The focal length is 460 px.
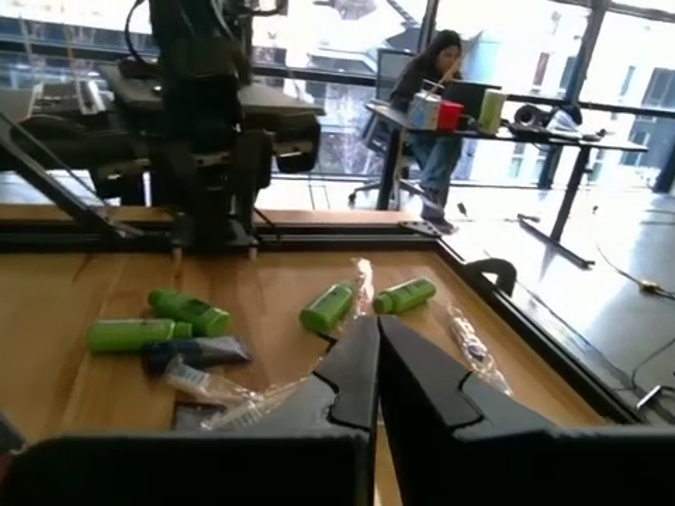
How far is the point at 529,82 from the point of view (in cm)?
376.4

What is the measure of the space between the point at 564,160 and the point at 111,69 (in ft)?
12.759

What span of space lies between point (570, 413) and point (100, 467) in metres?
0.508

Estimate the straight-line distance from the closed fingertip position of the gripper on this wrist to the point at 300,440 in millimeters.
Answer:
75

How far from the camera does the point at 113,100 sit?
111.8 cm

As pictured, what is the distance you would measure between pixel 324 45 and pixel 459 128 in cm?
145.7

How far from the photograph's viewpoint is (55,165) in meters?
0.709

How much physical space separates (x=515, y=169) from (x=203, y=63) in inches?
161.36

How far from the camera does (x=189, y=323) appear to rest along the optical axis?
19.03 inches

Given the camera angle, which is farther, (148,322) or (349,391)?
(148,322)

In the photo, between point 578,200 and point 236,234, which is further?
point 578,200

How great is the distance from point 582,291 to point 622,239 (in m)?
1.257

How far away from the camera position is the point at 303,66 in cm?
338.2

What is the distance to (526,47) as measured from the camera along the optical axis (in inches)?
143.39

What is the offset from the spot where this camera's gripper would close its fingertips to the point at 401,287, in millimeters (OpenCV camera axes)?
(73, 27, 491)

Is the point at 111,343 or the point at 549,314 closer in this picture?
the point at 111,343

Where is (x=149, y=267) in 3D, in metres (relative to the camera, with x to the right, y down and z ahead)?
(-0.253, 0.020, 0.613)

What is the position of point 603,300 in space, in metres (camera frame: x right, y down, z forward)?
(1.532, 0.271, 2.589)

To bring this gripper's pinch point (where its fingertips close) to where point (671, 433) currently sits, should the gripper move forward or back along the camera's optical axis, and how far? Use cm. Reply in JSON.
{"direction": "back", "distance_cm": 7.5}

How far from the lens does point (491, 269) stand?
0.683 metres

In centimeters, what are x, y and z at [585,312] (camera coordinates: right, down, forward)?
(133.6, 32.2, 242.7)

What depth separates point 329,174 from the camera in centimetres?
374.4

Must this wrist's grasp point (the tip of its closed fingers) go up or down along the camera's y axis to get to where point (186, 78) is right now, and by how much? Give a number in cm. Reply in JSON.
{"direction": "up", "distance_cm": 14.2}

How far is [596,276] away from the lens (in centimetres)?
288.2

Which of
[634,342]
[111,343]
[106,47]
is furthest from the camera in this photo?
[106,47]

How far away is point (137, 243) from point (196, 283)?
126 mm

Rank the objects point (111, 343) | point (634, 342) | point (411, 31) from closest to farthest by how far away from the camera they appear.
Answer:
point (111, 343) < point (634, 342) < point (411, 31)
